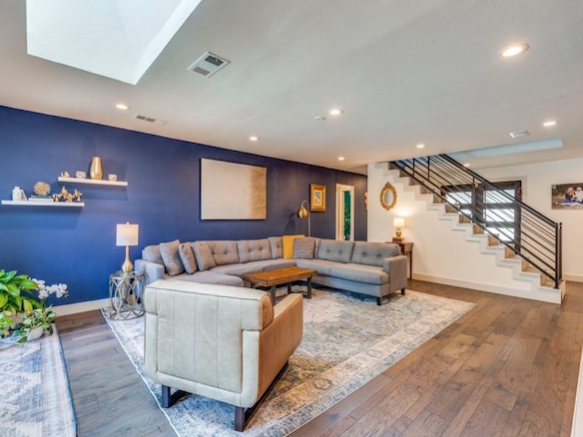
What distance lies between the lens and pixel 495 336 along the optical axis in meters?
3.20

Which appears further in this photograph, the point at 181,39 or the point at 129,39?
the point at 129,39

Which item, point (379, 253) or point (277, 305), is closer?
point (277, 305)

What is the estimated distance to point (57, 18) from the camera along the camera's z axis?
2.35 meters

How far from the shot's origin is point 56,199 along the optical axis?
3.70 metres

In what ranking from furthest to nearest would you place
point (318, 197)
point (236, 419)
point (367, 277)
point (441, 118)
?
point (318, 197), point (367, 277), point (441, 118), point (236, 419)

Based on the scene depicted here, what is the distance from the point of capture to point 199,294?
5.75 feet

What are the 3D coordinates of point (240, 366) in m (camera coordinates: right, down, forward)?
(-0.29, 0.85, 1.68)

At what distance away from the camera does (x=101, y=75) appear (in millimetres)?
2592

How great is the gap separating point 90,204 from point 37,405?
2729 millimetres

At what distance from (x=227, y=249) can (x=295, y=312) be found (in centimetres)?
297

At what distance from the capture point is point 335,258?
17.7 feet

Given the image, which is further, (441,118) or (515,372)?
(441,118)

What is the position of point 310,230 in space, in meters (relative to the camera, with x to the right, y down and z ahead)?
(0.48, 0.31, 7.33)

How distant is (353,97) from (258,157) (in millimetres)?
3288

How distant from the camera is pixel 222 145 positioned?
5238mm

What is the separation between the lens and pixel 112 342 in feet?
9.72

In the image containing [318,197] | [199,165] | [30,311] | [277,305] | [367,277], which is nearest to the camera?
[277,305]

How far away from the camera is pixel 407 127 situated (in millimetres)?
4054

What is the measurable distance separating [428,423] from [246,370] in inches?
47.5

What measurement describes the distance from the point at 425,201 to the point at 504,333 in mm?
3315

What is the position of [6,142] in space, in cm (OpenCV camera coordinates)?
(-336, -90, 346)

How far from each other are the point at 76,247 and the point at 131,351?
1973 millimetres
